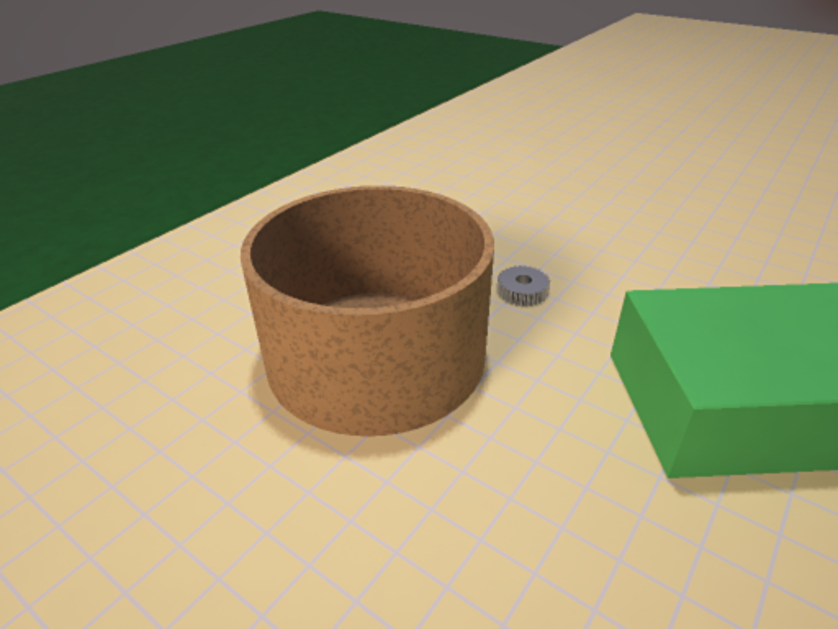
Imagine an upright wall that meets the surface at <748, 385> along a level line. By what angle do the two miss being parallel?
roughly 90 deg

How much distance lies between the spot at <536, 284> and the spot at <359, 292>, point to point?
roughly 9.6cm

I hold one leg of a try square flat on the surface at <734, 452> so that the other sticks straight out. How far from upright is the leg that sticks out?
roughly 90 deg

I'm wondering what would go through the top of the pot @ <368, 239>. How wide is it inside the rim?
roughly 9.8cm

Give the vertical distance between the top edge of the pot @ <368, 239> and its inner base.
roughly 6.1cm

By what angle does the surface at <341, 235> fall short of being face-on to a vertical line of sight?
roughly 90 deg

